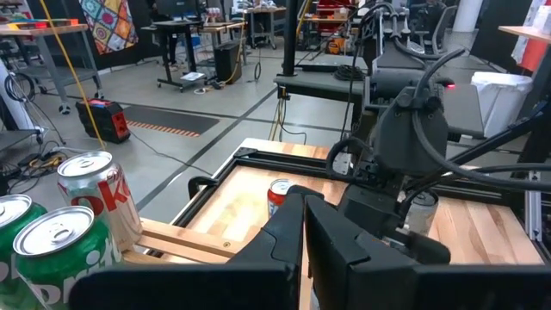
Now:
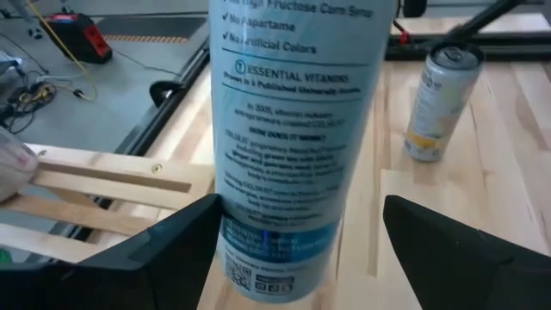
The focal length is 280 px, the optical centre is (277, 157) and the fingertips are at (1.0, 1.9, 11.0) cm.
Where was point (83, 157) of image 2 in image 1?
[172, 230]
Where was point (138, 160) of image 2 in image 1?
[211, 237]
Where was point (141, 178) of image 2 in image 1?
[217, 250]
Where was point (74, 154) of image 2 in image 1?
[164, 227]
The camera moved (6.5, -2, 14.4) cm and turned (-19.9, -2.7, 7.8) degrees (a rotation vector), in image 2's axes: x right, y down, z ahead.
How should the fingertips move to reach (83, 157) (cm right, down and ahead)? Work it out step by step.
Match in image 1: (172, 230)
Lens distortion: small
With the camera's turn undone = (172, 230) rotated by (19.9, 2.7, -7.8) degrees = (194, 143)
Parallax in x = 194 − 83 = 111 px
Pixels from centre = 194 − 277 = -83 px
Depth = (focal length × move right − pixels from centre × move ahead) ÷ parallax = (280 × 6.5 − (-83) × 14.4) ÷ 111 = (1820 − (-1195.2)) ÷ 111 = 3015.2 ÷ 111 = 27.2 cm
Right of the camera ≈ -19.2 cm
Down from the camera ≈ 0.0 cm
Offset = (right, down, depth) − fingertips = (-19.2, 0.0, 27.2) − (1.0, 1.9, 11.0) = (-20.2, -1.9, 16.2) cm
Between the fingers? no
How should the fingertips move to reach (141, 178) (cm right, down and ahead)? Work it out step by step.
Match in image 1: (217, 250)
Lens distortion: small
With the camera's turn undone = (217, 250) rotated by (19.9, 2.7, -7.8) degrees = (240, 155)
Parallax in x = 240 − 141 = 99 px
Pixels from centre = 240 − 277 = -37 px
Depth = (focal length × move right − pixels from centre × move ahead) ÷ parallax = (280 × 6.5 − (-37) × 14.4) ÷ 99 = (1820 − (-532.8)) ÷ 99 = 2352.8 ÷ 99 = 23.8 cm
Right of the camera = (x − centre x) × depth ÷ focal length = (141 − 277) × 23.8 ÷ 280 = -11.6 cm
Down from the camera = (y − centre y) × depth ÷ focal length = (178 − 157) × 23.8 ÷ 280 = 1.8 cm
Offset = (right, down, depth) − fingertips = (-11.6, 1.8, 23.8) − (1.0, 1.9, 11.0) = (-12.6, -0.1, 12.8) cm
Between the fingers? no
